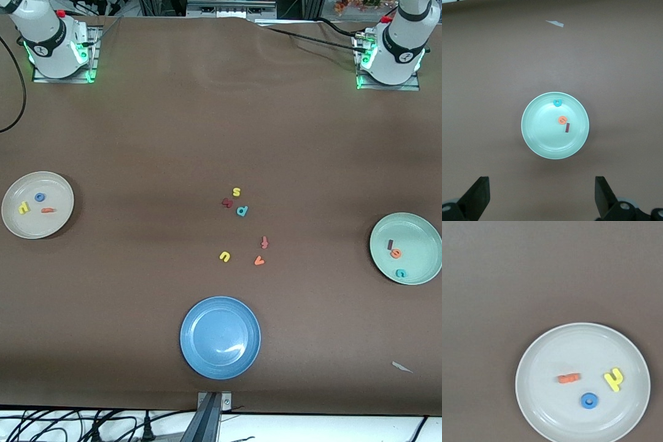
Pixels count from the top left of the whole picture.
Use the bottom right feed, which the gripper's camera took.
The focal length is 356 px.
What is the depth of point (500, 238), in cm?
48.5
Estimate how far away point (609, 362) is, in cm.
53.1
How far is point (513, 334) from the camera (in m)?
0.53
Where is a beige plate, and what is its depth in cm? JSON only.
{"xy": [560, 417], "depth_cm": 55.8}
